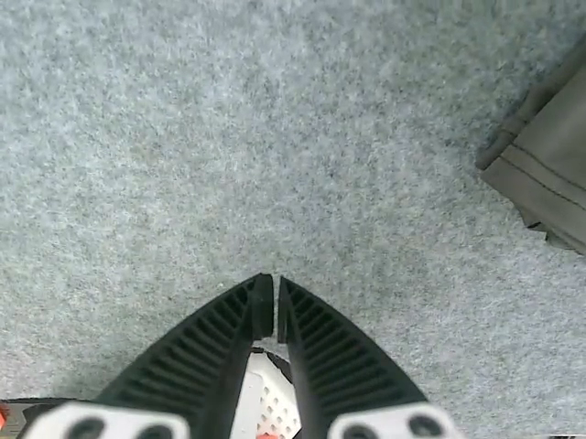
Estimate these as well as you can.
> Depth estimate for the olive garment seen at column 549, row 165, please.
approx. 16.8 cm
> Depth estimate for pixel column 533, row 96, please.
approx. 17.7 cm
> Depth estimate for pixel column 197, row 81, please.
approx. 18.5 cm
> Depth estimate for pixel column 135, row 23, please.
approx. 17.6 cm
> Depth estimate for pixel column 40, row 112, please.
approx. 19.4 cm
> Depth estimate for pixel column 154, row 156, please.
approx. 20.2 cm
